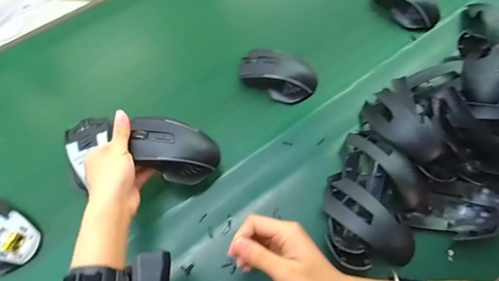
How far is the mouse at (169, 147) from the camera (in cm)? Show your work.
Endpoints: (130, 121), (219, 163)
Actual size ~ 11.8 cm
Apparent size = sqrt((219 - 130)**2 + (163 - 121)**2) = 98 px
Focal length ~ 360 px
Distance = focal length * actual size / apparent size = 360 * 11.8 / 98 = 43.3 cm
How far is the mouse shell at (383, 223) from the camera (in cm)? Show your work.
Endpoints: (327, 187), (411, 259)
Actual size ~ 13.0 cm
Apparent size = sqrt((411 - 327)**2 + (259 - 187)**2) = 111 px
Distance = focal length * actual size / apparent size = 360 * 13.0 / 111 = 42.2 cm
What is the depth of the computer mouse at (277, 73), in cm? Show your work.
Endpoints: (242, 57), (313, 93)
Actual size ~ 11.8 cm
Apparent size = sqrt((313 - 242)**2 + (93 - 57)**2) = 80 px
Distance = focal length * actual size / apparent size = 360 * 11.8 / 80 = 53.1 cm
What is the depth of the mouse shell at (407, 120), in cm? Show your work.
Endpoints: (377, 92), (432, 160)
Actual size ~ 11.6 cm
Apparent size = sqrt((432 - 377)**2 + (160 - 92)**2) = 87 px
Distance = focal length * actual size / apparent size = 360 * 11.6 / 87 = 48.0 cm
